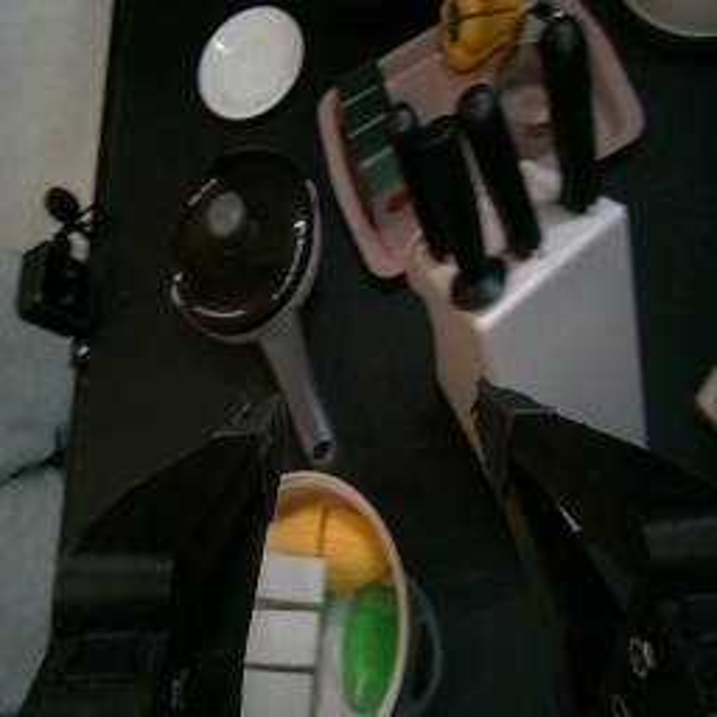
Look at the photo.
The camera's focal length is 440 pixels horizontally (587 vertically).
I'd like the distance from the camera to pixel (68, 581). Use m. 0.07 metres.
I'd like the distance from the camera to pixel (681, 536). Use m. 0.07 metres.
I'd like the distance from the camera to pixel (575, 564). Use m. 0.11 metres.
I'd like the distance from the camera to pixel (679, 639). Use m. 0.07 metres.
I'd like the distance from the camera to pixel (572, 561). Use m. 0.11 metres.
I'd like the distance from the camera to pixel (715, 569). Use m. 0.07 metres.
